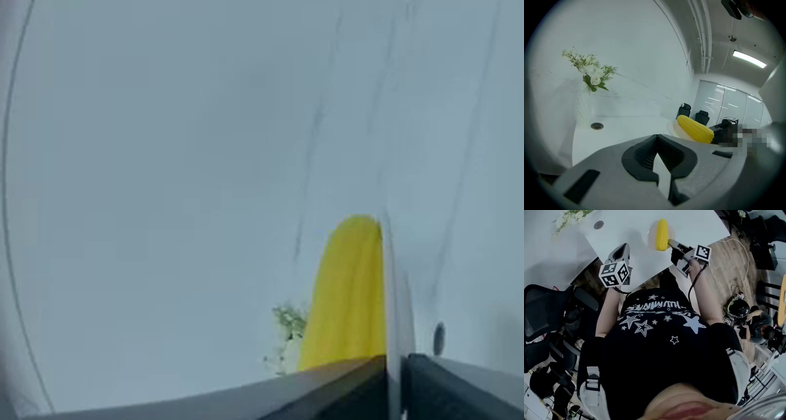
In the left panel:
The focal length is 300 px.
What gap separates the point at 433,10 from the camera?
473 mm

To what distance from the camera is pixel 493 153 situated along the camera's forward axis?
0.37 meters

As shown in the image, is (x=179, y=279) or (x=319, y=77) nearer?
(x=319, y=77)

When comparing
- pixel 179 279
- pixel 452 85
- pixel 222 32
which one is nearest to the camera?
pixel 452 85

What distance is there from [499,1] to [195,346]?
1.13 metres

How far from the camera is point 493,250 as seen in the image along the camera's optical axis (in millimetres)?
313

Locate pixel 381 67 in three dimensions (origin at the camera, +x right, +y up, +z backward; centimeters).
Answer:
(22.0, 29.4, -53.4)

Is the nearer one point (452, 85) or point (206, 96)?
point (452, 85)

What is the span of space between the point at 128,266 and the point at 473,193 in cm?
86.3

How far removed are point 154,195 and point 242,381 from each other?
20.95 inches

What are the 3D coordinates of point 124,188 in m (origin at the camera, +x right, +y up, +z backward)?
(-0.354, 0.051, -0.811)

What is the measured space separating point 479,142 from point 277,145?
16.26 inches

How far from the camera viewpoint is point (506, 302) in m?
0.25

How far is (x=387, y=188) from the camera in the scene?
0.57 meters

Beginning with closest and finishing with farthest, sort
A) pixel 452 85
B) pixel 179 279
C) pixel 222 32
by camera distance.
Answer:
pixel 452 85, pixel 222 32, pixel 179 279

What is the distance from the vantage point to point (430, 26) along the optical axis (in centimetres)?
48.1

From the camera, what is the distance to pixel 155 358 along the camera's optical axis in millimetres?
890

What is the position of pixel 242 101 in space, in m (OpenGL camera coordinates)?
(-0.051, 0.231, -0.655)

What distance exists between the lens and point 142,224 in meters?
0.81

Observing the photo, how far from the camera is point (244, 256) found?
71.4 cm

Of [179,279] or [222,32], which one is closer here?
[222,32]

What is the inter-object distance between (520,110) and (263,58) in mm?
517

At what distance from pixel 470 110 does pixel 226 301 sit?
711 mm
